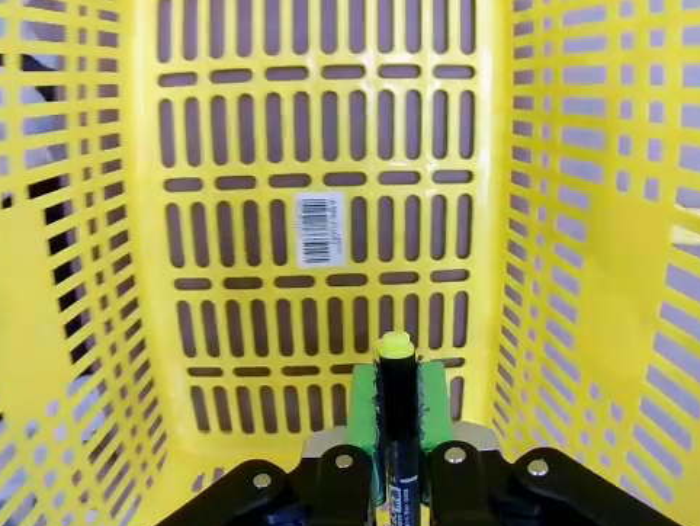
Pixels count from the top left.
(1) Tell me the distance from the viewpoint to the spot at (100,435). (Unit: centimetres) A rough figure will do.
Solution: approximately 22 cm
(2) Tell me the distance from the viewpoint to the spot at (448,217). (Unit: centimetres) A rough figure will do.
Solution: approximately 27 cm
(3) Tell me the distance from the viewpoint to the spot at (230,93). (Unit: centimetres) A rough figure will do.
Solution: approximately 25 cm
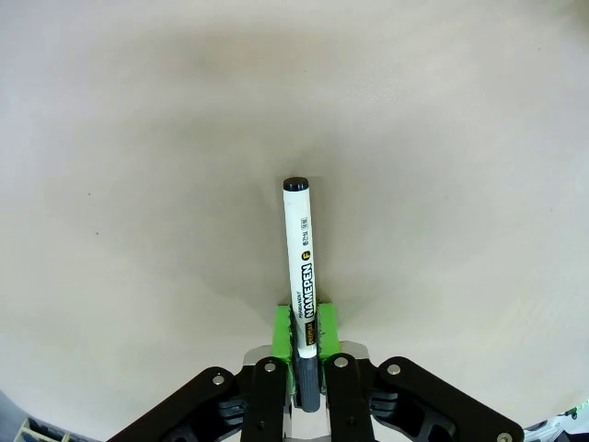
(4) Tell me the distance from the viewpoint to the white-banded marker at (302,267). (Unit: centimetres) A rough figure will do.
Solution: approximately 13 cm
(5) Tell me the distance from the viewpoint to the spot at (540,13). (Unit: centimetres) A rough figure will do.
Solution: approximately 9 cm
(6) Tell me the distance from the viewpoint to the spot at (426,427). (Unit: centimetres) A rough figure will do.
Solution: approximately 9 cm
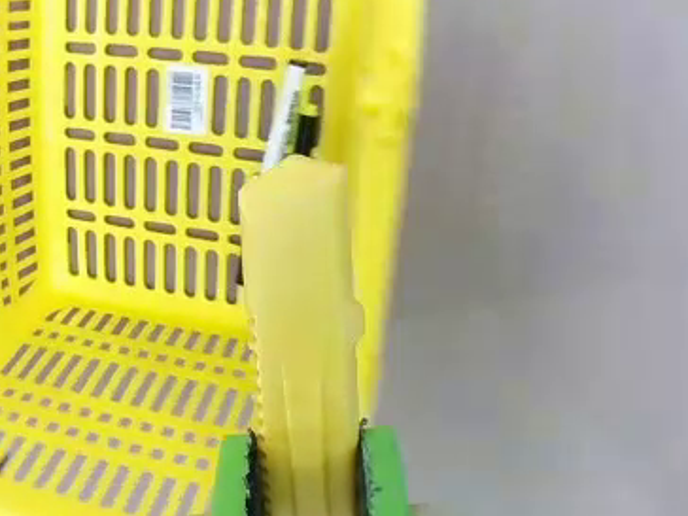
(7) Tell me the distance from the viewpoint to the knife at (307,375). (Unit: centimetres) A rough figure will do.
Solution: approximately 15 cm
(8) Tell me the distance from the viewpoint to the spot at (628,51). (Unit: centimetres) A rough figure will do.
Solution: approximately 35 cm
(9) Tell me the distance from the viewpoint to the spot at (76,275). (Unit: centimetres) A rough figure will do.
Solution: approximately 44 cm
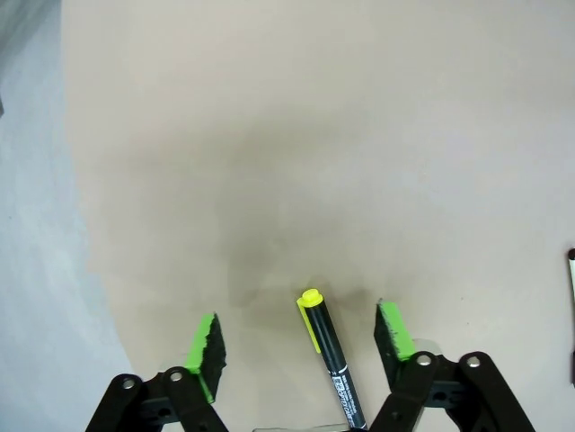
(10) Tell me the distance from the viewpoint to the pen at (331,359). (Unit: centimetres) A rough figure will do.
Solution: approximately 16 cm
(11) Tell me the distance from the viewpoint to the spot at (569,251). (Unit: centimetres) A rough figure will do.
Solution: approximately 15 cm
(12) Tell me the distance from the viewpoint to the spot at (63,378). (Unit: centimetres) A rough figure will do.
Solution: approximately 24 cm
